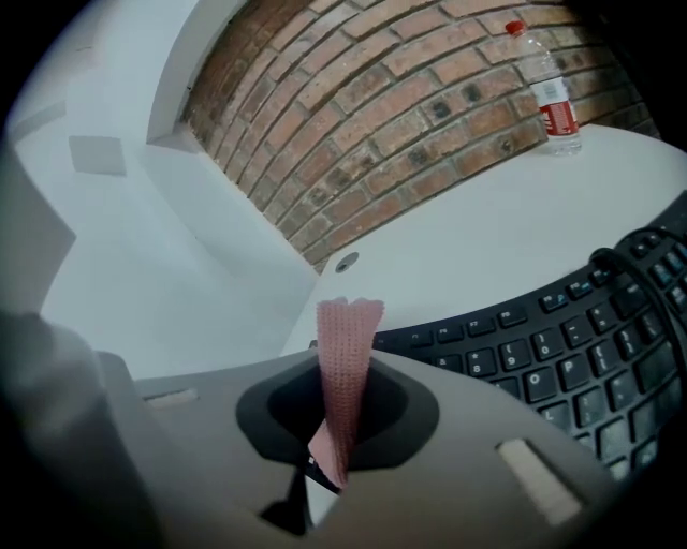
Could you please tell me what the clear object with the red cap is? It is a plastic bottle with a red and white label.
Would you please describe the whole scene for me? A gripper is holding a strip of pink textured cloth above a white table. A black keyboard with a dark cable lies on the right, and a clear bottle stands near the back of the table. Behind it is a brick wall, with white surfaces to the left.
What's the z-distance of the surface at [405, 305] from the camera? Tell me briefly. That's 175 millimetres.
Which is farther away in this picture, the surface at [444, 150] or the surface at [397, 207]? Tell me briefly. The surface at [397, 207].
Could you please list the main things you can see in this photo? Bottle, keyboard, cloth, cable, white table, brick wall, gripper
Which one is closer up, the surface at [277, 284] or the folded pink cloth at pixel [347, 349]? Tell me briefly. The folded pink cloth at pixel [347, 349] is closer to the camera.
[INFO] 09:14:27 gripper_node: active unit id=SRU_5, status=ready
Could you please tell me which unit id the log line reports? SRU_5
